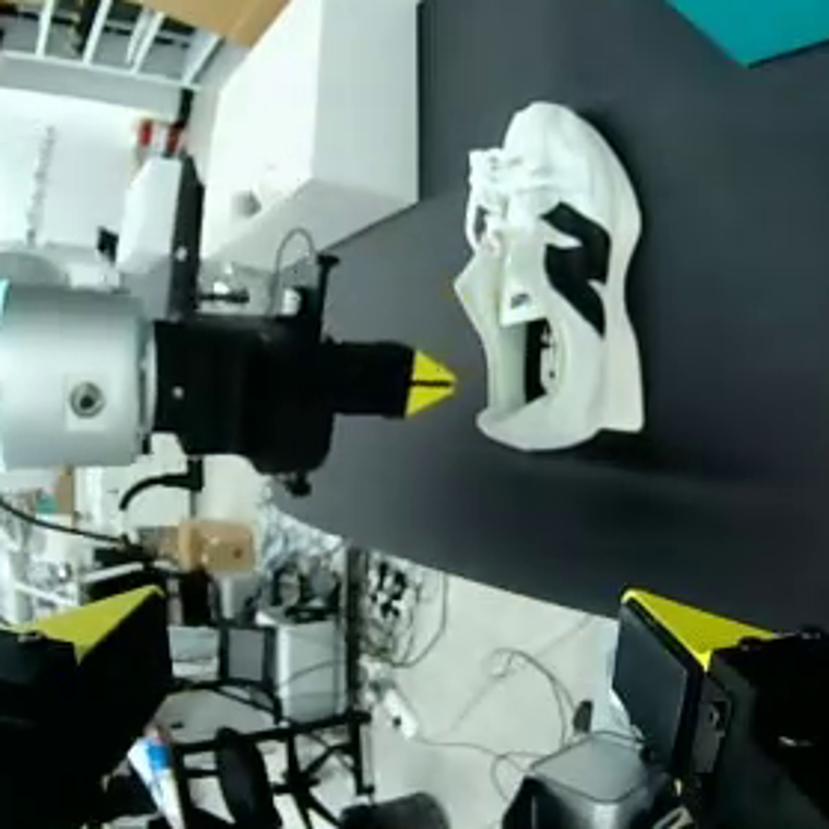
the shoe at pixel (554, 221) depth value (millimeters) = 435
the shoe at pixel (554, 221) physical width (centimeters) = 12.5
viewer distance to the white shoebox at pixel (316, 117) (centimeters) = 64.1
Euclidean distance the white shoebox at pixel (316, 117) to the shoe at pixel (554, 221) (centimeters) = 33.5
